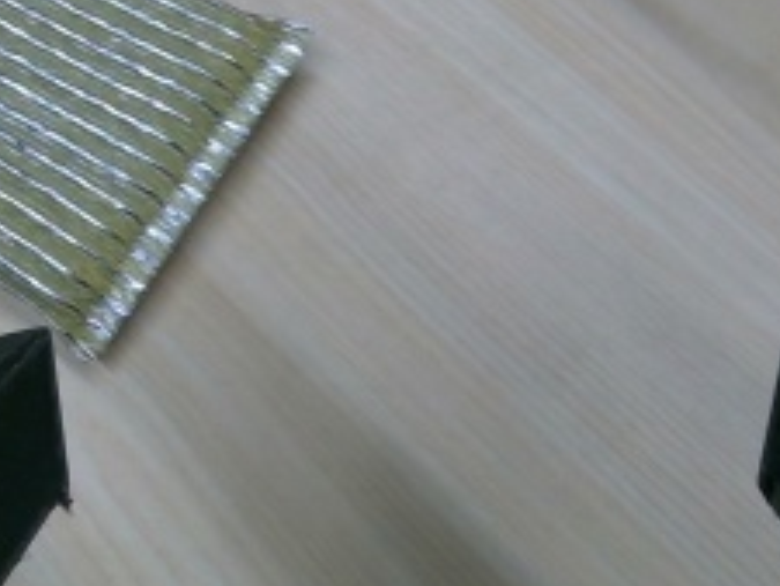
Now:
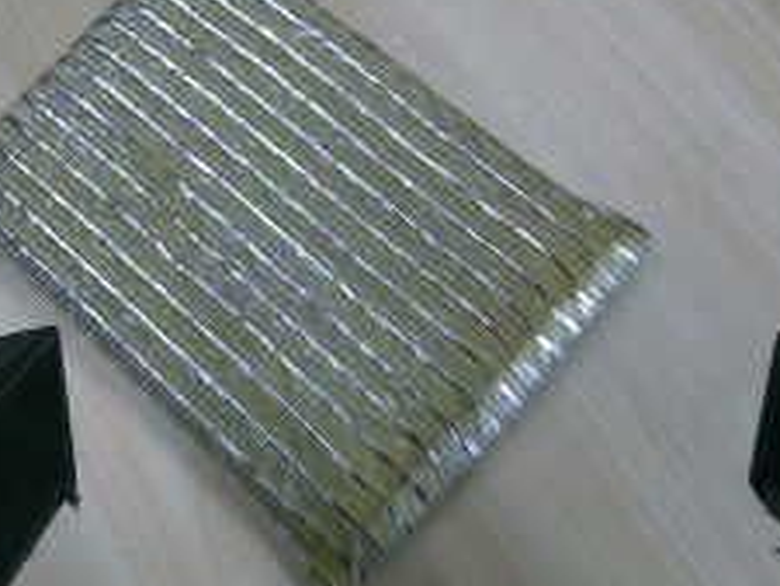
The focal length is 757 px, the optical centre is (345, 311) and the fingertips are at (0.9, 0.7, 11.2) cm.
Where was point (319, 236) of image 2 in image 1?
[36, 78]
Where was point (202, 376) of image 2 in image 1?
out of view
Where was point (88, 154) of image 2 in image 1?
out of view
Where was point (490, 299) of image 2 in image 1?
[182, 100]
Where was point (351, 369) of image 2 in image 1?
[72, 169]
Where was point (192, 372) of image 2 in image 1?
out of view
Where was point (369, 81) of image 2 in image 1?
out of view
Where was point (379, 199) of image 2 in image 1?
[81, 40]
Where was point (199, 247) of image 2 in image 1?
out of view
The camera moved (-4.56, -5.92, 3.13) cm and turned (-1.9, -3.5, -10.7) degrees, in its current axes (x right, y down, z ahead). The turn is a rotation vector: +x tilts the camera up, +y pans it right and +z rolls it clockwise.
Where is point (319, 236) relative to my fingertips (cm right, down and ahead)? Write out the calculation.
In image 1: (36, 78)
Lens distortion: small
With the camera's turn undone = (36, 78) rotated by (1.9, 3.5, 10.7) degrees = (135, 7)
Shift in y = 7 - 236 = -229 px
Pixels from centre = 7 - 311 = -304 px
Depth = (focal length * move down - pixels from centre * move ahead) / shift = (757 * (-5.92) - (-304) * 3.13) / (-229) = (-4481.44 - (-951.52)) / (-229) = -3529.92 / (-229) = 15.4 cm
Right of the camera = (x - centre x) * depth / focal length = (319 - 345) * 15.4 / 757 = -0.5 cm
Down from the camera = (y - centre y) * depth / focal length = (236 - 311) * 15.4 / 757 = -1.5 cm
Offset = (right, down, depth) - fingertips = (-0.5, -1.5, 15.4) - (0.9, 0.7, 11.2) = (-1.4, -2.2, 4.2) cm
Between the fingers? no
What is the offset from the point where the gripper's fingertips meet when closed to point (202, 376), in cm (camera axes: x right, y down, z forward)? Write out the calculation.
In image 1: out of view, so can't triangulate
Depth by eye ≈ 14.5 cm
Right of the camera = (x - centre x) * depth / focal length = (202 - 345) * 14.5 / 757 = -2.7 cm
Down from the camera = (y - centre y) * depth / focal length = (376 - 311) * 14.5 / 757 = 1.2 cm
Offset = (right, down, depth) - fingertips = (-2.7, 1.2, 14.5) - (0.9, 0.7, 11.2) = (-3.6, 0.5, 3.3) cm
Between the fingers? no
